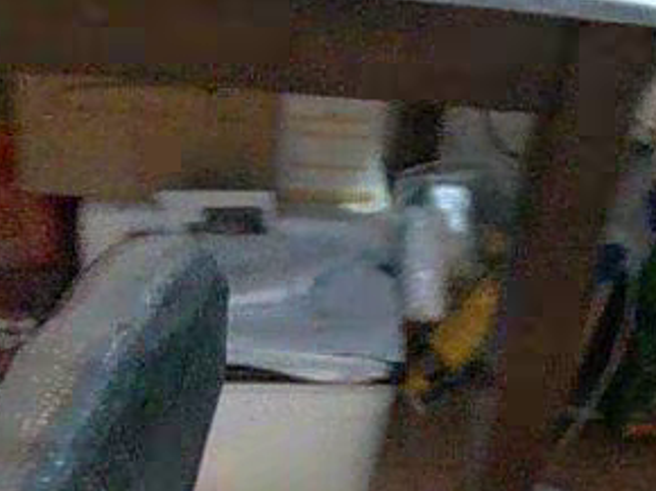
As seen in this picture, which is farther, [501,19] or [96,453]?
[501,19]

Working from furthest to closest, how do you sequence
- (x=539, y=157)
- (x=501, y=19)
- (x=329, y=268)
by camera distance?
(x=329, y=268), (x=539, y=157), (x=501, y=19)

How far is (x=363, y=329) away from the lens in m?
1.026

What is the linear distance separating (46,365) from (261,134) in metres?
1.080

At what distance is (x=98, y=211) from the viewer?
1147 mm

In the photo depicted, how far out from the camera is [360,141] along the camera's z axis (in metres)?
1.180

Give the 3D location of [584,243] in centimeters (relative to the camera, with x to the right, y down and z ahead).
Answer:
(20.4, -0.2, 71.0)

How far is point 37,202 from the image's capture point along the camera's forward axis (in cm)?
118.7

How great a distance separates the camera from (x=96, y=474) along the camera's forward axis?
0.068 meters

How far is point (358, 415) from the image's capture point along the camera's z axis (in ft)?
3.405

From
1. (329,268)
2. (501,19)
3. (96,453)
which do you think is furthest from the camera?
(329,268)

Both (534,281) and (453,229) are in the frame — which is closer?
(534,281)

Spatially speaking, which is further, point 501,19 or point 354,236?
point 354,236

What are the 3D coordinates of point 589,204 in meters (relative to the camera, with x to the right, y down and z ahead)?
(0.202, -0.032, 0.689)

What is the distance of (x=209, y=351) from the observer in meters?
0.096

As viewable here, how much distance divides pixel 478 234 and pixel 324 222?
0.677 ft

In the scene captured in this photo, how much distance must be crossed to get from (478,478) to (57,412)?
817mm

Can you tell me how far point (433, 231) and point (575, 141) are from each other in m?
0.507

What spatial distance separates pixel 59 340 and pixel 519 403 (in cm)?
75.4

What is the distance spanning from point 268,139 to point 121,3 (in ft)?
1.860

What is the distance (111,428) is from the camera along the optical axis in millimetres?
70

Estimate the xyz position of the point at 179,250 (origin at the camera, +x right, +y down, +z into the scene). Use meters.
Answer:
(-0.015, 0.000, 0.095)

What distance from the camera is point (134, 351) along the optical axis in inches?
3.01
